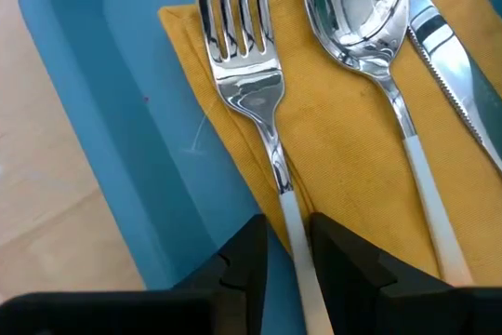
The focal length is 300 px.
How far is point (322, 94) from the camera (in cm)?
11.0
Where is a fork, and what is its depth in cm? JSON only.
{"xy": [256, 84], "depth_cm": 10.7}
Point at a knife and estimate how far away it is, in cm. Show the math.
Position in the image: (461, 93)
Endpoints: (459, 115), (494, 90)
Size in pixels = sqrt((494 - 459)^2 + (115 - 90)^2) = 43 px
Actual size ≈ 1.6 cm
Distance = focal length * actual size / size in pixels = 300 * 1.6 / 43 = 11.2 cm
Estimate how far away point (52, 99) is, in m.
0.12
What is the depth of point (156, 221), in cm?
10.2
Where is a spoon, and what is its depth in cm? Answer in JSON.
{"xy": [366, 37], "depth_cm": 10.9}
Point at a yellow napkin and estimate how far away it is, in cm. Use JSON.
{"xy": [358, 159], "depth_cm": 10.8}
